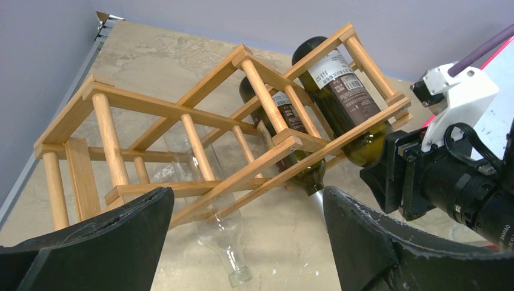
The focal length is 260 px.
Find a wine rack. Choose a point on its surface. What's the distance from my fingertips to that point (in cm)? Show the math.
Where the fingertips would meet: pixel (247, 192), depth ≈ 14.8 cm
Wine rack: pixel (99, 96), depth ≈ 23.5 cm
Forward = object depth - fingertip depth = 23.5 - 14.8 = 8.7 cm
Right of the fingertips ≈ -13.9 cm
Down from the fingertips ≈ -7.2 cm
Distance = √(forward² + right² + down²) = √(8.7² + (-13.9)² + (-7.2)²) = 17.9 cm
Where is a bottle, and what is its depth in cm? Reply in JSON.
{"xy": [336, 90], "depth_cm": 36.0}
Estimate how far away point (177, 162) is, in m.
0.404
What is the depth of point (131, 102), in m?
0.262
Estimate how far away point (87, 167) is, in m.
0.284
